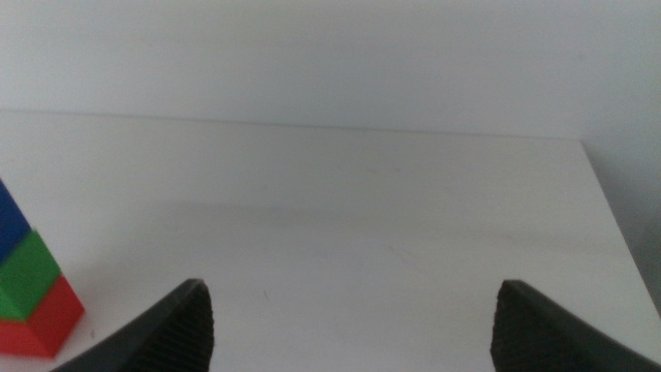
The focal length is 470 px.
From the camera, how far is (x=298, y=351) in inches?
14.88

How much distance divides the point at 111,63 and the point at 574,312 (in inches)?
24.68

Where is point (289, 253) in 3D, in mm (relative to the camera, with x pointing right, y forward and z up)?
(-41, 461, -68)

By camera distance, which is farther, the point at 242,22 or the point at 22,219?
the point at 242,22

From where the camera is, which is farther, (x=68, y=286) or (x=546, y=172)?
(x=546, y=172)

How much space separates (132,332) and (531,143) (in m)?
0.605

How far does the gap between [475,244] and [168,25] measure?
45.6cm

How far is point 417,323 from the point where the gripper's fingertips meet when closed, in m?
0.299

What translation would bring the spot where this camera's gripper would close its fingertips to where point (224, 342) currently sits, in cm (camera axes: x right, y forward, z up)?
(-9.4, 26.7, -9.8)

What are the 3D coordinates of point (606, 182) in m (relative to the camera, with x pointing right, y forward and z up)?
(0.378, 0.644, 0.004)

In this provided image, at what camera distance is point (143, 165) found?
0.574 meters

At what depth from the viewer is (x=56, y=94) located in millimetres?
688

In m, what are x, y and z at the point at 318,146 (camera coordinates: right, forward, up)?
(-0.016, 0.608, 0.050)

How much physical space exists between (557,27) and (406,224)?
0.284 m

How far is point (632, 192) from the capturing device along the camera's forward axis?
2.126ft

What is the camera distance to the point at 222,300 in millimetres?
419

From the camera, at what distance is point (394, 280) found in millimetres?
433

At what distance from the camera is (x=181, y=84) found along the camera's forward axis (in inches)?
25.43

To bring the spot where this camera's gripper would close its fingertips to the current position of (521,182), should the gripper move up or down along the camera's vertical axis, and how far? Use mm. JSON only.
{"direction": "up", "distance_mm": 35}

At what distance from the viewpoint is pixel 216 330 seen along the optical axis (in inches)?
15.55

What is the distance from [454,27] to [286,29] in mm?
201

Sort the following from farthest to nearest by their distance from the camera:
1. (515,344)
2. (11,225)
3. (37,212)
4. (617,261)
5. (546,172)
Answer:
1. (546,172)
2. (37,212)
3. (617,261)
4. (11,225)
5. (515,344)

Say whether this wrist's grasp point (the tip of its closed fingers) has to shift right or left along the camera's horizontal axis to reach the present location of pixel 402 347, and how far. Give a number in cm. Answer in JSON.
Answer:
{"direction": "right", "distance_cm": 5.1}

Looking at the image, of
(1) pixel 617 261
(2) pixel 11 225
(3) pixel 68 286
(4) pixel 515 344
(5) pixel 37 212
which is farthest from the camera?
(5) pixel 37 212

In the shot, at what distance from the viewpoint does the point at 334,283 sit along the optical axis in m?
0.432

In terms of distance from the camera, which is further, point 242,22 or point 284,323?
point 242,22

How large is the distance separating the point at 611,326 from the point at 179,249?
395 mm
